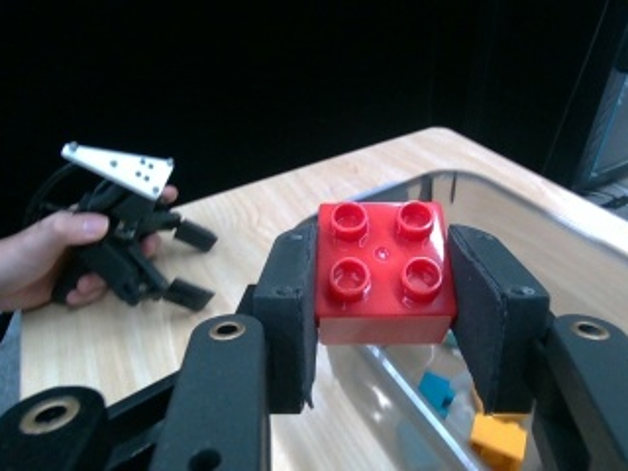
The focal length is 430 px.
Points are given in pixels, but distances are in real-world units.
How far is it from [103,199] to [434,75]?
1286mm

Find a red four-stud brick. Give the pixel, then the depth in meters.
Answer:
(385, 269), 0.098 meters

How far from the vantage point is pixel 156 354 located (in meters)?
0.369

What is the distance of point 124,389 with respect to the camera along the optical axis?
1.135 ft

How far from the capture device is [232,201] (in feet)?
1.788

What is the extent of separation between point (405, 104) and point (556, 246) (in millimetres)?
1197

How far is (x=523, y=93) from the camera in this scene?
4.550 feet

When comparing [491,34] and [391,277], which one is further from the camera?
[491,34]

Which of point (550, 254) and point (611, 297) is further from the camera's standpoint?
point (550, 254)

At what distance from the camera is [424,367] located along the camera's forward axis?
33.1 cm

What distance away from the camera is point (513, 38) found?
133.2 centimetres

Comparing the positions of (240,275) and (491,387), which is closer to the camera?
(491,387)

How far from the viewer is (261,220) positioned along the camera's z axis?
0.507 meters

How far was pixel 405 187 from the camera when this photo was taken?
0.317m

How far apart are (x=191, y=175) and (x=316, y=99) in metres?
0.398

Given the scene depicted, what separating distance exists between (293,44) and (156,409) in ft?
3.688

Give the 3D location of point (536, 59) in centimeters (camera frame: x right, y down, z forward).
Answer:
(71.0, -56.0, 129.8)

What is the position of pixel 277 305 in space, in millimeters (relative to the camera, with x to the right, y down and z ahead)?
(-6, 11, 70)
